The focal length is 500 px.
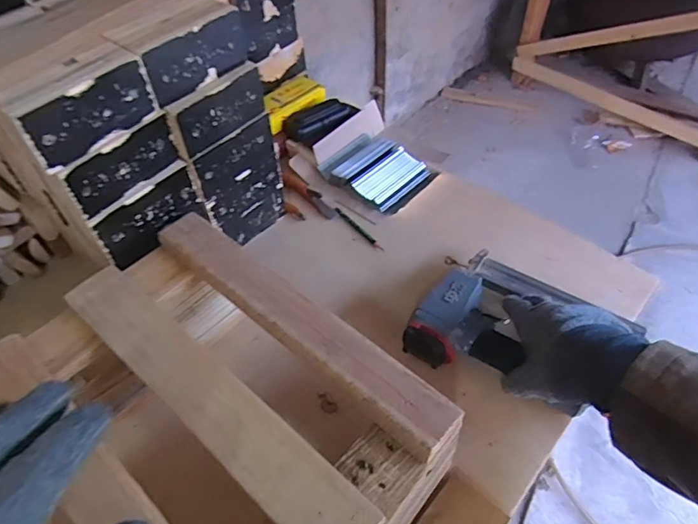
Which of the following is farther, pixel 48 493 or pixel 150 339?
pixel 150 339

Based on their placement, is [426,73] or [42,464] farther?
[426,73]

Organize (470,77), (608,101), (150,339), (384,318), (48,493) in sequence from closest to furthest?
(48,493) < (150,339) < (384,318) < (608,101) < (470,77)

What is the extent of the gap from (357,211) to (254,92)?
0.759 feet

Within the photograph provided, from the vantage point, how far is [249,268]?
1.599 ft

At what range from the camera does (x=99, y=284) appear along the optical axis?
1.566ft

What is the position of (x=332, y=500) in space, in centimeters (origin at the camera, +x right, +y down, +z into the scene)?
(-1.2, 16.7, 34.8)

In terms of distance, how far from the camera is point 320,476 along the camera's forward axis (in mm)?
359

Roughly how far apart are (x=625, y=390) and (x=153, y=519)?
0.358 m

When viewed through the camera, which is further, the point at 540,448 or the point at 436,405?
the point at 540,448

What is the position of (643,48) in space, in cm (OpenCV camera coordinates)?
(109.6, -79.4, 183.8)

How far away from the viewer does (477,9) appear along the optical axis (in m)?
1.788

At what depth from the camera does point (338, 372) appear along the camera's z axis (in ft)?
1.366

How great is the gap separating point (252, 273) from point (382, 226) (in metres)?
0.266

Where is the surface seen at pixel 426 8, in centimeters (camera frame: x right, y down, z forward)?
(25.0, -81.6, 159.4)

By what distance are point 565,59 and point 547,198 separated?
0.692 metres

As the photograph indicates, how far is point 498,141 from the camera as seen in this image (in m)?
1.733

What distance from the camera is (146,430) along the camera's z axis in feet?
1.758

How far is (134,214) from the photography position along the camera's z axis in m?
0.517

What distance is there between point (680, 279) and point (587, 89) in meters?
0.758

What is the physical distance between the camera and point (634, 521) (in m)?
0.996

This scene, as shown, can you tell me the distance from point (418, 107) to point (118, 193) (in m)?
1.549

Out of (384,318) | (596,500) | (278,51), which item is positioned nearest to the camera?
(384,318)
